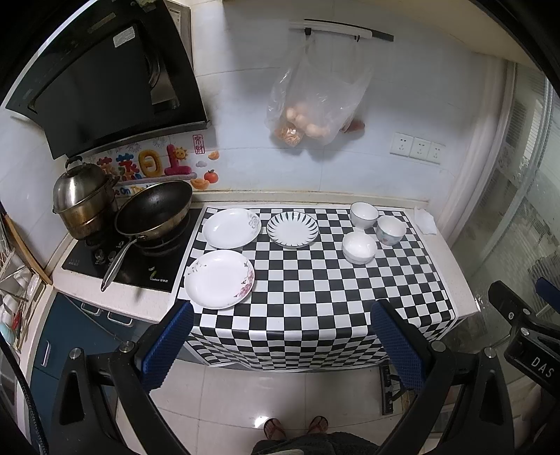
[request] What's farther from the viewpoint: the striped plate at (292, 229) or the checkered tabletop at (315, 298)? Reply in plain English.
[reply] Looking at the striped plate at (292, 229) and the checkered tabletop at (315, 298), the one further back is the striped plate.
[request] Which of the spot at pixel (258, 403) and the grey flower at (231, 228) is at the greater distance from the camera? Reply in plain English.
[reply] Of the spot at pixel (258, 403) and the grey flower at (231, 228), the more remote from the camera is the spot at pixel (258, 403).
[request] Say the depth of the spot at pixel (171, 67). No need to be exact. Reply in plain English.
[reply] In this image, the depth of the spot at pixel (171, 67) is roughly 380 millimetres.
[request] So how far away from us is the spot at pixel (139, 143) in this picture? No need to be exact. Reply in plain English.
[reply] The spot at pixel (139, 143) has a depth from the camera of 676 millimetres.
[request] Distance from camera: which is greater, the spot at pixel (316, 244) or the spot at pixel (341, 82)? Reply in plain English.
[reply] Given the spot at pixel (316, 244) and the spot at pixel (341, 82), the farther one from the lens is the spot at pixel (316, 244).
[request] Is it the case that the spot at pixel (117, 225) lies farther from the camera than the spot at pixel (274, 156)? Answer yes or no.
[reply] No
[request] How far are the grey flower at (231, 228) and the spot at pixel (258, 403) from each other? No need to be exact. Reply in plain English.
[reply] The grey flower at (231, 228) and the spot at pixel (258, 403) are 939 millimetres apart.
